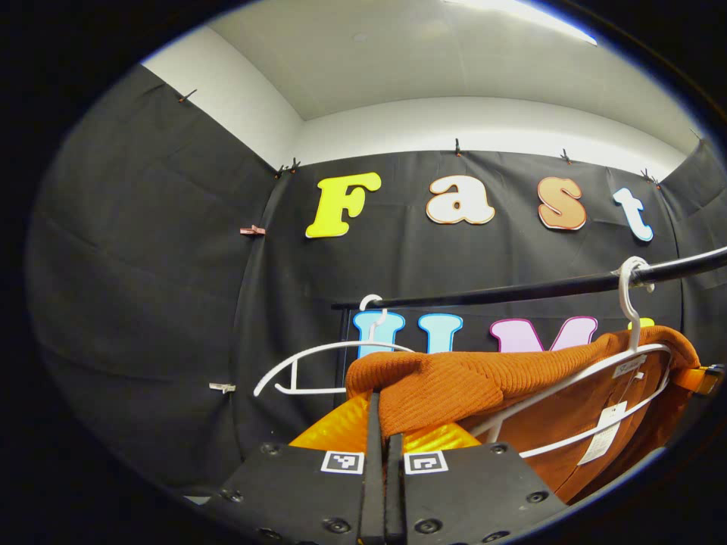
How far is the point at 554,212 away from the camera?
62.5 centimetres

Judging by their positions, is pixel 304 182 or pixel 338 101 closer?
pixel 304 182

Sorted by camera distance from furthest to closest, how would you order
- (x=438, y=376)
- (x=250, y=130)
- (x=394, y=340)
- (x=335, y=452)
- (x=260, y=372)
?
(x=250, y=130) → (x=260, y=372) → (x=394, y=340) → (x=438, y=376) → (x=335, y=452)

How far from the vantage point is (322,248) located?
88.4 cm

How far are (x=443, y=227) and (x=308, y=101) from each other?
6.039 feet

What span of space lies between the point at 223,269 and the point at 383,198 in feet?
2.31

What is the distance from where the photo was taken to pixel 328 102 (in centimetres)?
157.6

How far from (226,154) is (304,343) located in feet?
3.23

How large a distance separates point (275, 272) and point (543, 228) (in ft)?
3.31

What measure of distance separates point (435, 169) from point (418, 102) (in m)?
1.32

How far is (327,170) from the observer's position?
1.04 meters

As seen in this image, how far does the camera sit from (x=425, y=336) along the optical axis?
0.67 m

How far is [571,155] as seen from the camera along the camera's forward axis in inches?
25.75

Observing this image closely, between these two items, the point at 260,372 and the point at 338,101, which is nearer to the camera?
the point at 260,372

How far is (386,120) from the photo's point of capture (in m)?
1.50

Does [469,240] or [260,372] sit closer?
[469,240]

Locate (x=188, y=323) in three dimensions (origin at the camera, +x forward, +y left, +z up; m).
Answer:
(0.678, 0.623, -0.197)

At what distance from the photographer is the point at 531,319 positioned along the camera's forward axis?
1.863ft

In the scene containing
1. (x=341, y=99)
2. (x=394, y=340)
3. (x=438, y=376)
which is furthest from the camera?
(x=341, y=99)

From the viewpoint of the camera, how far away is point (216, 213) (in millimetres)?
840

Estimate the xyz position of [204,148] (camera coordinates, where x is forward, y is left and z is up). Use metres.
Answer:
(0.737, 0.696, 0.596)

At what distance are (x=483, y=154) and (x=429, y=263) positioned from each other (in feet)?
1.98

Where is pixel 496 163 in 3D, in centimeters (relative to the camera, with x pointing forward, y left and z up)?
(77.1, -51.7, 50.1)
